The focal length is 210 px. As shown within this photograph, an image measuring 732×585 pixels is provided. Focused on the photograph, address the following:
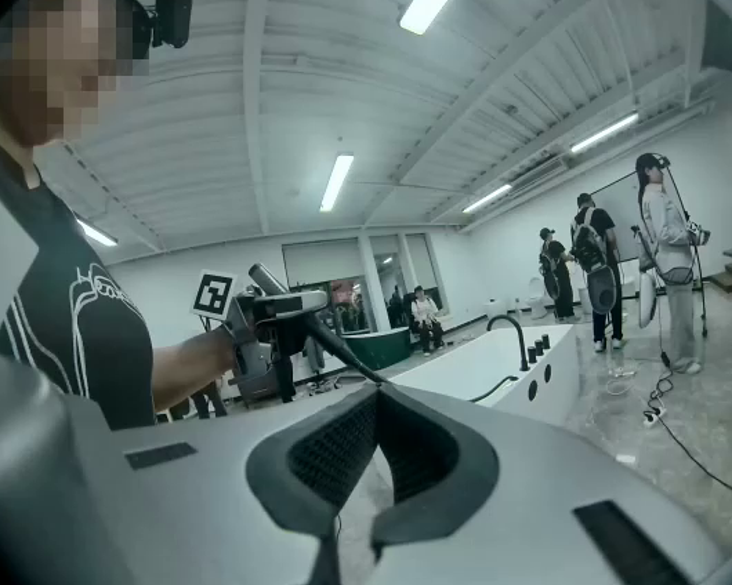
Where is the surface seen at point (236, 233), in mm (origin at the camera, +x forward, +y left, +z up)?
(3082, 2123, 931)

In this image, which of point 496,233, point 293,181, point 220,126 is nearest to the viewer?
point 220,126

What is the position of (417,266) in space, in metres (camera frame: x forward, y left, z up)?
(4.613, -1.174, 0.578)

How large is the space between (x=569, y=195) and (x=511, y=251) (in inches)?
69.50

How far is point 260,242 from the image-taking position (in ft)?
11.165

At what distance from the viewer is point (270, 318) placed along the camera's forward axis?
27.8cm

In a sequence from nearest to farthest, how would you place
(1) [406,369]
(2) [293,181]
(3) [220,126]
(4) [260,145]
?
(3) [220,126], (4) [260,145], (2) [293,181], (1) [406,369]

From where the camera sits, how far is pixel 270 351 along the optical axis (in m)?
0.275

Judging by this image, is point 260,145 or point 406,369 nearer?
point 260,145

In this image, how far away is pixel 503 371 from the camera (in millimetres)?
1534

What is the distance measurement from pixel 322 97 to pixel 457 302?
4653mm

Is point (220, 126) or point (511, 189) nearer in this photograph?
point (220, 126)

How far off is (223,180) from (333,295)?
2583mm

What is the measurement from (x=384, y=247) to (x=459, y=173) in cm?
211.9

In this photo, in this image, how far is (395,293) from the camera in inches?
174.39

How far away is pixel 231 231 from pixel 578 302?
6.461m

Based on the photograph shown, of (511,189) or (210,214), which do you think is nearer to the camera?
(210,214)

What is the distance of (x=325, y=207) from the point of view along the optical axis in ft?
8.806

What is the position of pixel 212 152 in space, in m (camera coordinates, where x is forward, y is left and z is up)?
(1.514, 1.495, 1.297)

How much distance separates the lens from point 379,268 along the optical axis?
14.247 feet

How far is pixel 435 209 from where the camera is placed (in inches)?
164.01

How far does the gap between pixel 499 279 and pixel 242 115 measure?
552.9 cm

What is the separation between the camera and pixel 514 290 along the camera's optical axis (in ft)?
13.786
